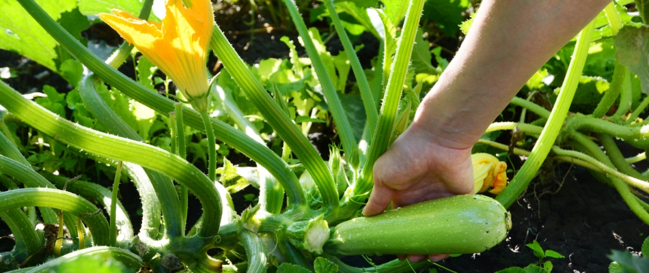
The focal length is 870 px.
The longest visible dimension of the zucchini @ (x=425, y=228) is 18.3 cm.
In reality, the wilted yellow flower @ (x=488, y=173) is 4.4 cm wide.
The width of the zucchini @ (x=425, y=228) is 5.0 cm.
In this image, the depth of the wilted yellow flower @ (x=488, y=173) is roughly 102.5 cm.
